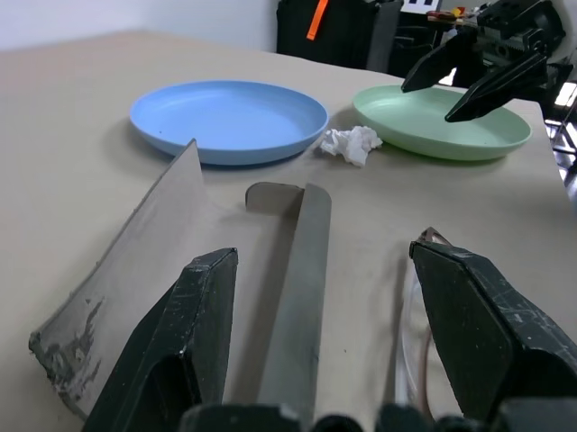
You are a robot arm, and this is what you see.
Query: Pixel (422,221): how much farther than pixel (435,377) in cm?
Result: From the camera, pixel (422,221) is more distant than pixel (435,377) by 9.1 cm.
Query: Checking: how far is pixel (292,161) from my camera right now in cm?
Result: From where the picture was taken, pixel (292,161) is about 29.9 cm away.
Query: Camera-to-pixel (173,85) range in cm?
Result: Pixel (173,85) has a depth from the camera of 37.5 cm.
Query: Find which of pixel (119,151) and pixel (256,254) lies farther from the camera.
Result: In this photo, of pixel (119,151) and pixel (256,254), the more distant one is pixel (119,151).
Query: Depth of pixel (546,257) from the viewer in cm?
Result: The image puts pixel (546,257) at a depth of 22.4 cm.
Query: I want to know how far pixel (422,221) is from pixel (173,85). I need it in cm.
Result: In the real scene, pixel (422,221) and pixel (173,85) are separated by 28.9 cm, point to point.
